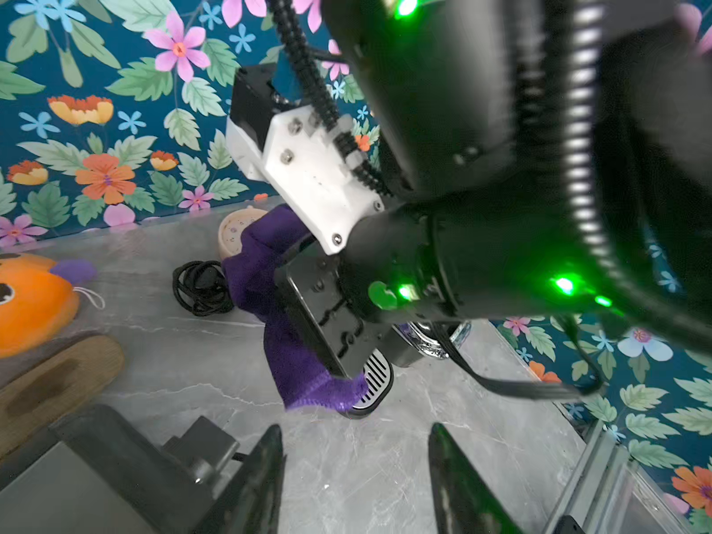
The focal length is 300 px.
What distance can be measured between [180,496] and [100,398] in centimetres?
32.3

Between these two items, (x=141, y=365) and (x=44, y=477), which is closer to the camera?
(x=44, y=477)

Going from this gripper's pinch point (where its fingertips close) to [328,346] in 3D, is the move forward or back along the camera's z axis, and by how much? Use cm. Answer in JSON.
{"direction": "forward", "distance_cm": 4.7}

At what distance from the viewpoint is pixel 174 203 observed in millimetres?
551

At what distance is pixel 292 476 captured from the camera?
14.85 inches

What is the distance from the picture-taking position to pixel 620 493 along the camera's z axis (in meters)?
0.52

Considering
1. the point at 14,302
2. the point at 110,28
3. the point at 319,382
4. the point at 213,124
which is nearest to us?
the point at 319,382

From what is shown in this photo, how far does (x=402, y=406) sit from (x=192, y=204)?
1.674 ft

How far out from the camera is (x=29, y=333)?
317mm

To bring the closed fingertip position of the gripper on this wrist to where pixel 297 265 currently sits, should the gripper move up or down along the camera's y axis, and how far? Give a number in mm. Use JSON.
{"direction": "up", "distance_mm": 51}

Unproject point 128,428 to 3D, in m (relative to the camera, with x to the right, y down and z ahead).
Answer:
(-0.111, 0.074, 0.147)

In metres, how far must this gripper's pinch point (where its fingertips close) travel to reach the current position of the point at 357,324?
0.06

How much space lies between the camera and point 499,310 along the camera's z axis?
102mm

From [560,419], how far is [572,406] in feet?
0.30

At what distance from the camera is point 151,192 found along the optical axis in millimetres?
511

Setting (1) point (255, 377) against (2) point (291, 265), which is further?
(1) point (255, 377)

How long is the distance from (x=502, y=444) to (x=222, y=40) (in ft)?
2.38

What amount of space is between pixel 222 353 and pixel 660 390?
0.74 meters

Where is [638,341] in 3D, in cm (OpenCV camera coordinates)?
(50.3, 12.5, 52.1)

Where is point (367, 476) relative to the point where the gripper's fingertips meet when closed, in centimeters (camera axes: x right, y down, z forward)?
(1.4, 21.7, 31.0)

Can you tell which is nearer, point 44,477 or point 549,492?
point 44,477

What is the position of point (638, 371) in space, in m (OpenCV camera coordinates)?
(0.513, 0.178, 0.532)

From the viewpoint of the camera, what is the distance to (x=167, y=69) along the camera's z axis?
0.40m

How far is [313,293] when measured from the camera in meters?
0.14

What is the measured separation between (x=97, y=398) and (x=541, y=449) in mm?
677

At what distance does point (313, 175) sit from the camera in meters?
0.14

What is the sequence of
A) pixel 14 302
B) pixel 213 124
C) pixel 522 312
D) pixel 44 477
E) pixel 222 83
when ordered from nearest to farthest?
pixel 522 312, pixel 44 477, pixel 14 302, pixel 222 83, pixel 213 124
